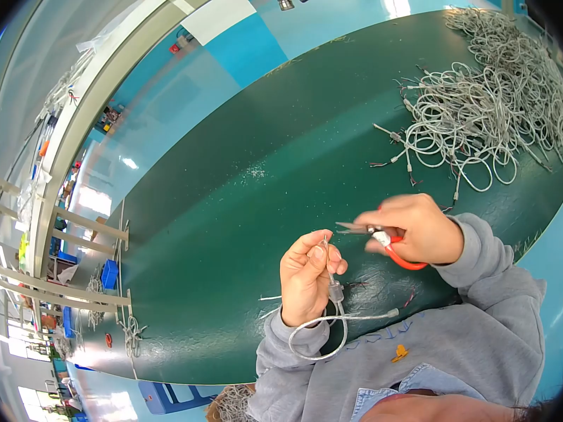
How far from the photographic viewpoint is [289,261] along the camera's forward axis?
0.263 metres

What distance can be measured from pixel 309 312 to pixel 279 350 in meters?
0.086

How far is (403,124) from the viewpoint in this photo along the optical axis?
447 millimetres

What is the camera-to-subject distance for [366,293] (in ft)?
1.217

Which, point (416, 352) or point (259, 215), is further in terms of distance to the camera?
point (259, 215)

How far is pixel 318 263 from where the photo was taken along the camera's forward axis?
23.9 cm

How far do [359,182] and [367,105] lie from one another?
0.245 meters

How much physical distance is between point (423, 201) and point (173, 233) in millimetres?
724

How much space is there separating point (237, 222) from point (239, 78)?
5.568ft

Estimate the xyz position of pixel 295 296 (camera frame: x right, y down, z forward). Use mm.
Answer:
(16, 99, 235)

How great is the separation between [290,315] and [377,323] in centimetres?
21.5

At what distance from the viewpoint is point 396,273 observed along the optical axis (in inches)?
14.09

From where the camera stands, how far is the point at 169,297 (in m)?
0.597

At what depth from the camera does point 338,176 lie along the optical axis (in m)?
0.485

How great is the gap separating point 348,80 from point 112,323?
4.839 ft

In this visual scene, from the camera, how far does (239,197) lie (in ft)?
1.949

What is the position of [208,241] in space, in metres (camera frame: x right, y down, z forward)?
(-0.211, 0.087, 0.592)

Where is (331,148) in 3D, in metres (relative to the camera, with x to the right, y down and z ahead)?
(0.126, -0.158, 0.520)

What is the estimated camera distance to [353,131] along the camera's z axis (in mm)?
507
